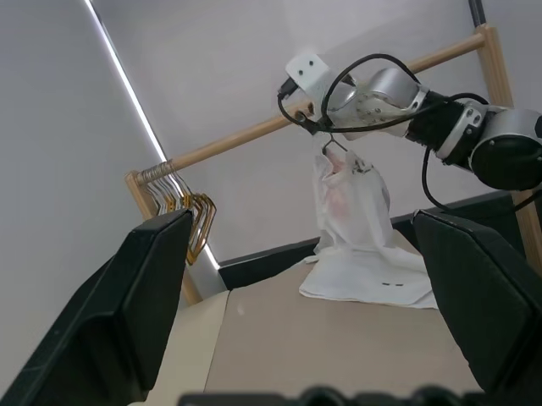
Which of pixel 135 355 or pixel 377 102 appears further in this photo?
pixel 377 102

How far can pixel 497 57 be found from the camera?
587 millimetres

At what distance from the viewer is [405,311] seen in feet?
1.507

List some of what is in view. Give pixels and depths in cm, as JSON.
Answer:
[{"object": "wooden rod", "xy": [254, 136], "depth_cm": 70.4}, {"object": "shorts", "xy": [351, 204], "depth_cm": 62.0}]

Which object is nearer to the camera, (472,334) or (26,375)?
(26,375)

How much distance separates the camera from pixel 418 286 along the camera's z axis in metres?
0.499

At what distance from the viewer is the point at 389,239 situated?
597 millimetres

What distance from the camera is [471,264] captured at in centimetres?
7.6

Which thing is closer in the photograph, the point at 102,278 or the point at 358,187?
the point at 102,278

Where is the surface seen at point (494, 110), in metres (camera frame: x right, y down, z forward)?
(0.231, -0.097, 0.338)

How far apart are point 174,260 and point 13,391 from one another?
41 mm

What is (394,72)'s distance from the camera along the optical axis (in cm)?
35.7

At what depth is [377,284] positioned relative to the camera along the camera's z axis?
1.786ft

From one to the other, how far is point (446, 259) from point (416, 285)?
465mm

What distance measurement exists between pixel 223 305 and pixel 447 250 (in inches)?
25.78

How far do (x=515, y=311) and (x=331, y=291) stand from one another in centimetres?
53.5

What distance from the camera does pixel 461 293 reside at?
3.17 inches

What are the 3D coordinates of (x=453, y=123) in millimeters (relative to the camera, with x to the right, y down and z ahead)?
(192, -85, 345)
